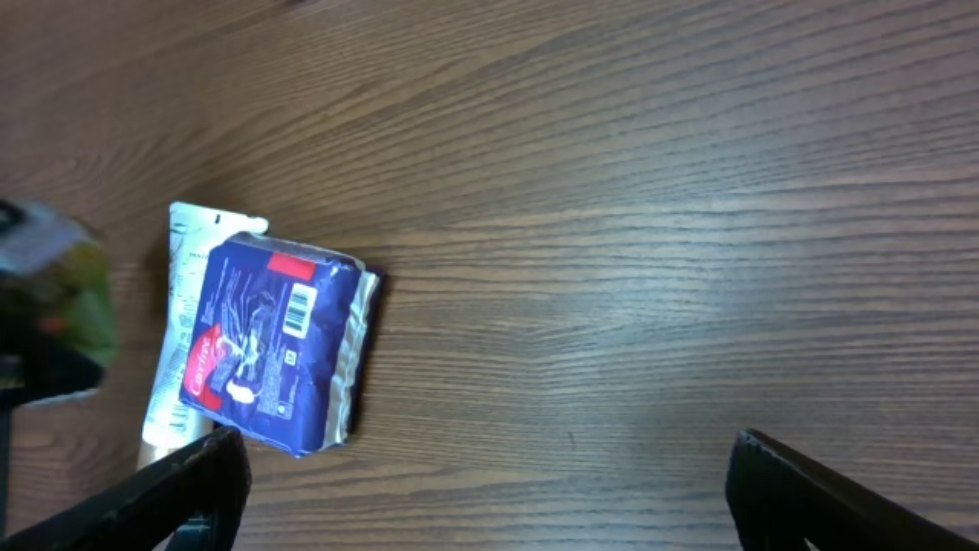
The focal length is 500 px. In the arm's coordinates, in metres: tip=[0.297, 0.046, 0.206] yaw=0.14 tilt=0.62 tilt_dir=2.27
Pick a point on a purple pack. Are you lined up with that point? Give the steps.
Purple pack: pixel (291, 293)
Going straight down, the gripper lands at: (614, 361)
Gap right in the image ≈ -0.195 m
Gap up in the image ≈ 0.040 m
Image right, in the arm's axes = (cos(yaw), sin(yaw)) = (cos(0.14), sin(0.14)) = (0.990, 0.140)
Image up, in the arm's axes = (-sin(yaw), cos(yaw)) = (-0.140, 0.990)
Move = gap right × image right + gap up × image up = -0.195 × (0.990, 0.140) + 0.040 × (-0.140, 0.990) = (-0.199, 0.012) m
Target = tip + move = (0.297, 0.046) + (-0.199, 0.012) = (0.098, 0.058) m
Distance to move = √((-0.199)² + 0.012²) = 0.199 m
Lined up (within 0.02 m)? 0.199 ≥ 0.02, so no
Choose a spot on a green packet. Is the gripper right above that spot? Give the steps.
Green packet: pixel (55, 305)
Going straight down, the gripper lands at: (614, 361)
Gap right in the image ≈ -0.335 m
Gap up in the image ≈ 0.030 m
Image right, in the arm's axes = (cos(yaw), sin(yaw)) = (cos(0.14), sin(0.14)) = (0.990, 0.140)
Image up, in the arm's axes = (-sin(yaw), cos(yaw)) = (-0.140, 0.990)
Move = gap right × image right + gap up × image up = -0.335 × (0.990, 0.140) + 0.030 × (-0.140, 0.990) = (-0.336, -0.017) m
Target = tip + move = (0.297, 0.046) + (-0.336, -0.017) = (-0.039, 0.029) m
Distance to move = √((-0.336)² + (-0.017)²) = 0.336 m
Lined up (within 0.02 m)? 0.336 ≥ 0.02, so no
